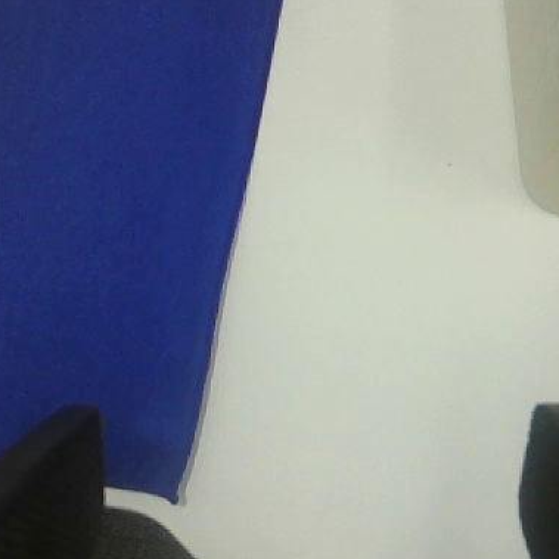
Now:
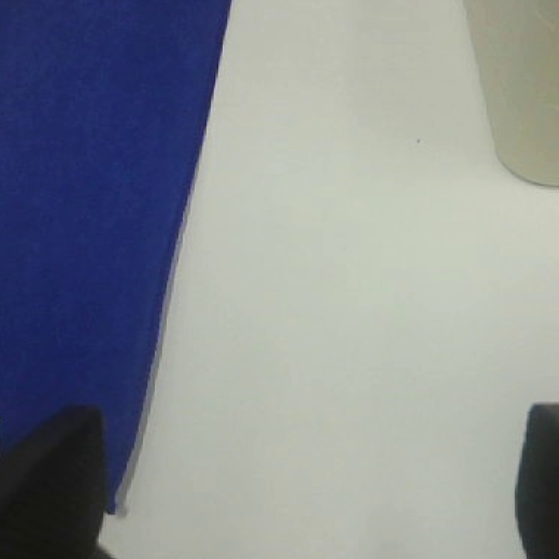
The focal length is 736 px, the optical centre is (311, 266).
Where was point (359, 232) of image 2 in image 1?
[389, 257]
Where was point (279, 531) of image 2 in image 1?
[309, 527]
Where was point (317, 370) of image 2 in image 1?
[347, 388]
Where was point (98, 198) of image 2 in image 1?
[159, 218]
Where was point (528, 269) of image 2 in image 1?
[541, 298]
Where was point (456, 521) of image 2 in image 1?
[456, 527]
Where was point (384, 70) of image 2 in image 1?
[422, 88]
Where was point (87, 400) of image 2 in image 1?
[153, 407]
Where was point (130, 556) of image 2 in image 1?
[189, 541]
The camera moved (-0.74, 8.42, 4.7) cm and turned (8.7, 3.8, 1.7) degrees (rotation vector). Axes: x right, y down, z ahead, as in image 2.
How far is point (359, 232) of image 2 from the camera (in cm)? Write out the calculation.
Same point in image 1: (389, 257)
Lens distortion: small
Corrected for the turn = (389, 257) rotated by (-8.7, -3.8, -1.7) degrees = (342, 368)
Shift in y = 368 − 232 = 136 px
Pixels from centre = 368 − 266 = 102 px
Depth = (focal length × move down − pixels from centre × move ahead) ÷ shift = (736 × 8.42 − 102 × 4.7) ÷ 136 = (6197.12 − 479.4) ÷ 136 = 5717.72 ÷ 136 = 42.0 cm
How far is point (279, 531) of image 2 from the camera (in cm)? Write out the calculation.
Same point in image 1: (309, 527)
Lens distortion: small
Corrected for the turn = (309, 527) rotated by (-8.7, -3.8, -1.7) degrees = (268, 663)
Shift in y = 663 − 531 = 132 px
Pixels from centre = 663 − 266 = 397 px
Depth = (focal length × move down − pixels from centre × move ahead) ÷ shift = (736 × 8.42 − 397 × 4.7) ÷ 132 = (6197.12 − 1865.9) ÷ 132 = 4331.22 ÷ 132 = 32.8 cm
